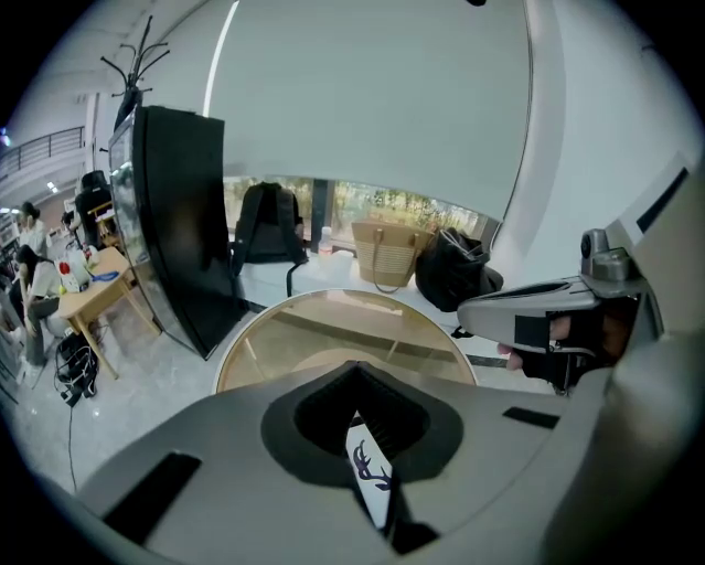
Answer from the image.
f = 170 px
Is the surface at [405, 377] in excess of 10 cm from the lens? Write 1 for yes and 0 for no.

0

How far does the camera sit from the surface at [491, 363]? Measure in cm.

79.0 cm.

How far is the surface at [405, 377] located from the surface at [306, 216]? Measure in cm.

96.2 cm.

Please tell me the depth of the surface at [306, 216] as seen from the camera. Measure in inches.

35.0 in.

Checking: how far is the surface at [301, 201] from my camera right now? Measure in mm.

846 mm.

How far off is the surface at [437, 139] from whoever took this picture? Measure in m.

0.495 m.

